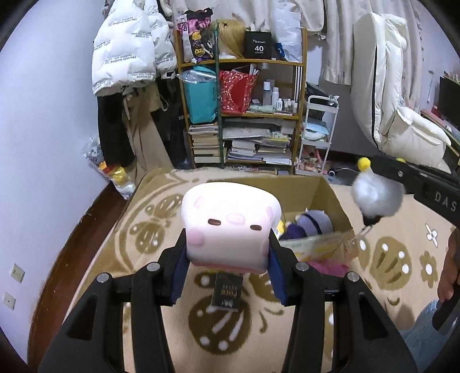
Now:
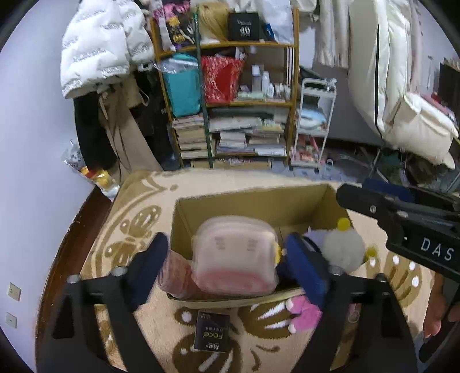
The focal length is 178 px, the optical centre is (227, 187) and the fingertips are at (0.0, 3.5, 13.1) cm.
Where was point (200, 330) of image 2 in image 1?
[218, 289]
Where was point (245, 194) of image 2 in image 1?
[259, 180]
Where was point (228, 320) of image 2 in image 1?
[241, 282]
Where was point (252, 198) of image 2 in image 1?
[264, 184]
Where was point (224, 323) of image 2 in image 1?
[238, 283]
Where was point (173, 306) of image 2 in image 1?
[194, 272]
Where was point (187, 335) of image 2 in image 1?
[203, 297]
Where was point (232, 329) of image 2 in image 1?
[243, 292]
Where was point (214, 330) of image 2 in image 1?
[230, 288]
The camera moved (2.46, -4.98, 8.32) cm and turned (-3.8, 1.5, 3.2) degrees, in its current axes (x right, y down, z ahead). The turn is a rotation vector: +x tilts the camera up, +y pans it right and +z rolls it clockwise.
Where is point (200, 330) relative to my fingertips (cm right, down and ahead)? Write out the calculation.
In image 1: (218, 289)
Lens distortion: too large to triangulate
Depth by eye ≈ 18.7 cm
Right of the camera ≈ -3.8 cm
Down from the camera ≈ 20.2 cm
Offset = (right, down, depth) - fingertips = (-3.8, 20.2, 18.7) - (0.0, 3.5, 13.1) = (-3.8, 16.7, 5.6) cm
Between the fingers? no
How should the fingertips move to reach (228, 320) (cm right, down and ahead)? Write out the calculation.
In image 1: (241, 282)
Lens distortion: too large to triangulate
Depth by eye ≈ 20.2 cm
Right of the camera ≈ 0.1 cm
Down from the camera ≈ 19.1 cm
Offset = (right, down, depth) - fingertips = (0.1, 19.1, 20.2) - (0.0, 3.5, 13.1) = (0.1, 15.6, 7.1) cm
Between the fingers? no
